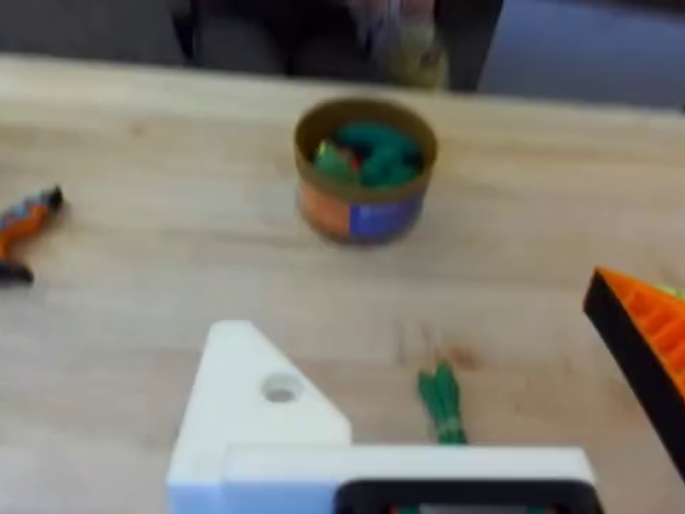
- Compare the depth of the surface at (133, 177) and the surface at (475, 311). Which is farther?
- the surface at (133, 177)
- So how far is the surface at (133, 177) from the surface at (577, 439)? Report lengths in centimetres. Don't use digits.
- fifty-one centimetres
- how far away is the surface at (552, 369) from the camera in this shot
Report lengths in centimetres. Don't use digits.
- forty-seven centimetres
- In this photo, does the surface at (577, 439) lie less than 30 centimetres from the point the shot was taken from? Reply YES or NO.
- NO
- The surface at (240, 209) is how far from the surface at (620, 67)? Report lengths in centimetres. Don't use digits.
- one hundred forty-one centimetres
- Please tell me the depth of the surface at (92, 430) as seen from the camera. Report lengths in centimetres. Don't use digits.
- forty-one centimetres
